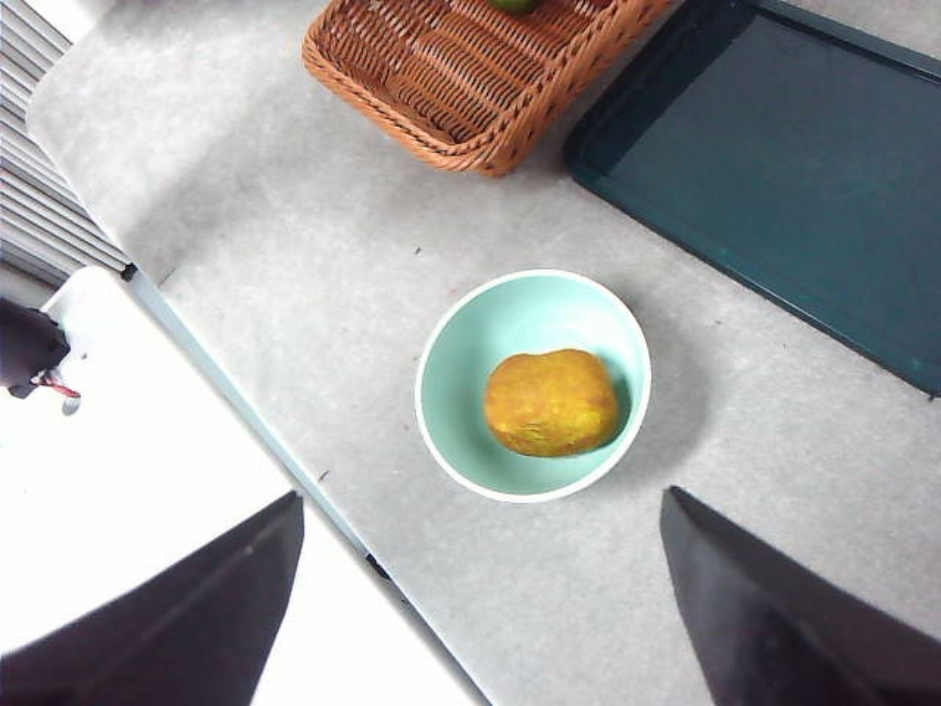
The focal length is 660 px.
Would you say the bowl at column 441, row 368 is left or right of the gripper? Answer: Pretty sure it's left.
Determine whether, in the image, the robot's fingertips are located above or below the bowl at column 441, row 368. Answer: In the image, the robot's fingertips are below the bowl at column 441, row 368.
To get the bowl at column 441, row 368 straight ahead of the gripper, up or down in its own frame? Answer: Go down.
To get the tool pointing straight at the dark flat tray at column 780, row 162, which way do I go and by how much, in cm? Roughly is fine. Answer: 17 cm to the right and 4 cm up.
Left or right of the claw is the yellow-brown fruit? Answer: Confirmed: right.
